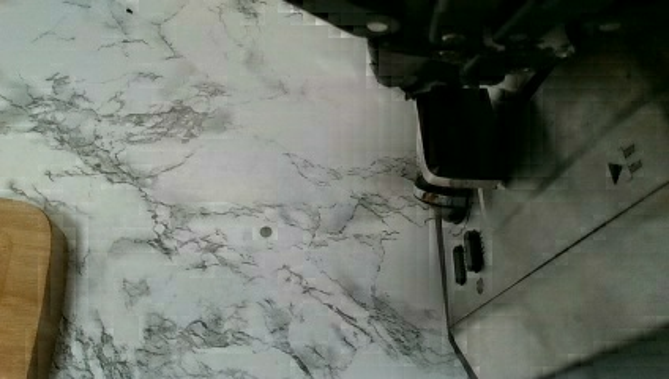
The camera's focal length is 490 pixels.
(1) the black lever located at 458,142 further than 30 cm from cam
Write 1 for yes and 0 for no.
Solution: 0
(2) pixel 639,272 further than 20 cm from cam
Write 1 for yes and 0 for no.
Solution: 0
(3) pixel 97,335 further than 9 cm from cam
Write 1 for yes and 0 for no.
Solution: 1
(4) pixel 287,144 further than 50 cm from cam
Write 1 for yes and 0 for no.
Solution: 0
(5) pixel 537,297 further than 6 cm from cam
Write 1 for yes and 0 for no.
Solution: 1
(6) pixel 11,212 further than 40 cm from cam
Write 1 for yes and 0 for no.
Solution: 0
